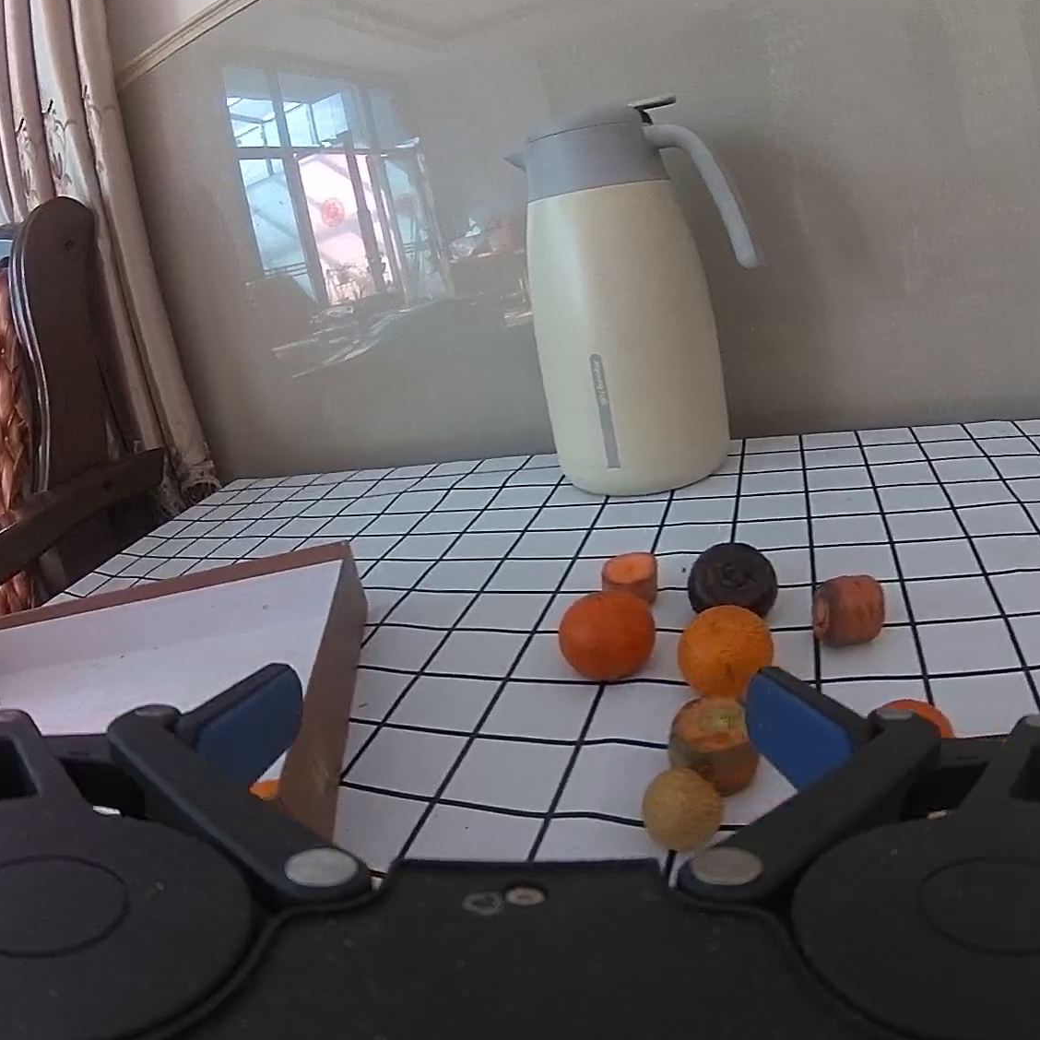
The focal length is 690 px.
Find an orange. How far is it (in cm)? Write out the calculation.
Location: (725, 646)
Edges: (692, 687), (754, 614)
Span in pixels = √((754 − 692)² + (687 − 614)²) = 96 px
True span ≈ 3.8 cm
Depth = focal length × true span / span in pixels = 690 × 3.8 / 96 = 27.3 cm
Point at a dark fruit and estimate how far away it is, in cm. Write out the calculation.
Location: (729, 575)
Edges: (688, 575), (777, 581)
Span in pixels = √((777 − 688)² + (581 − 575)²) = 89 px
True span ≈ 4.2 cm
Depth = focal length × true span / span in pixels = 690 × 4.2 / 89 = 32.6 cm
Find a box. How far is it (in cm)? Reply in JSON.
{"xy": [79, 663], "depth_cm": 38.6}
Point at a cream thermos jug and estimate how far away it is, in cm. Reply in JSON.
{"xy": [622, 309], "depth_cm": 43.1}
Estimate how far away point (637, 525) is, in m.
0.44
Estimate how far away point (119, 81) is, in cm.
62.6
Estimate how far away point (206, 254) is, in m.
0.69
